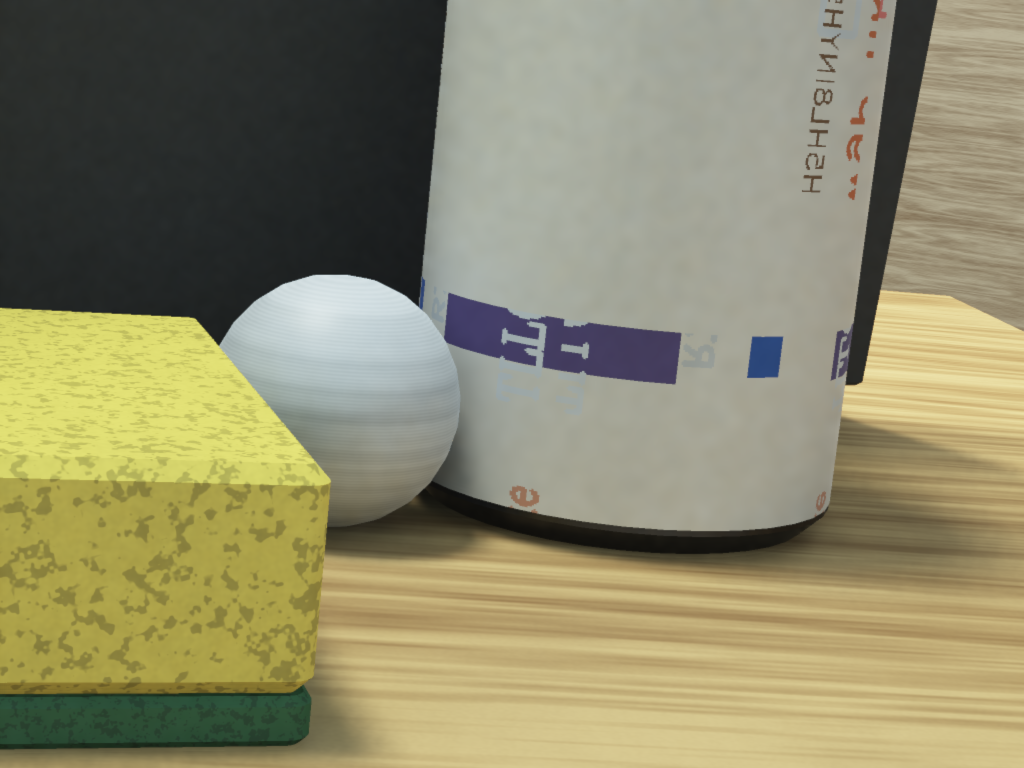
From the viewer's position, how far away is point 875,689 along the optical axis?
28.1cm

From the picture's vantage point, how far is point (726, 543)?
33.8 cm

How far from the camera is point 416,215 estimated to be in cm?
39.7

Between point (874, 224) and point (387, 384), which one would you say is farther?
point (874, 224)

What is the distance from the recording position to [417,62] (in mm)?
388

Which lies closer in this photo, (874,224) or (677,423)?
(677,423)

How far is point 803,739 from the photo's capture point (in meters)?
0.259

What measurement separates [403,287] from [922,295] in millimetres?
337

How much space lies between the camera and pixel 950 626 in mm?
315

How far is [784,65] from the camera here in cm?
32.2

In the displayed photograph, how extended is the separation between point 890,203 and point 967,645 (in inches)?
6.56

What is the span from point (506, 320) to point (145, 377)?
0.077 metres

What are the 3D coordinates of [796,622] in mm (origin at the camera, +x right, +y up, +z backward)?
(42, -35, -309)

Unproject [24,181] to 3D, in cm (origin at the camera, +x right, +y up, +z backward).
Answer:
(-8.3, 3.4, -35.8)

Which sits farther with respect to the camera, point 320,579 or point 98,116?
point 98,116

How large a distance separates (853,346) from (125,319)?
7.80 inches

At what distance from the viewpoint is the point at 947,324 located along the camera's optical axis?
0.636 metres

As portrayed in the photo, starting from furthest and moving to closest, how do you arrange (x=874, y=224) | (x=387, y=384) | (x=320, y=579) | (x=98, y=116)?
(x=874, y=224)
(x=98, y=116)
(x=387, y=384)
(x=320, y=579)

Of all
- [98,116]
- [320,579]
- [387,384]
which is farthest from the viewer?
[98,116]

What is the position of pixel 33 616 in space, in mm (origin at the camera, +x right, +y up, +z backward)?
(-51, -25, -227)

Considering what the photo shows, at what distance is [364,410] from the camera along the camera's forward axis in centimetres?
31.4

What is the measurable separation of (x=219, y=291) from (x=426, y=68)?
0.056 m
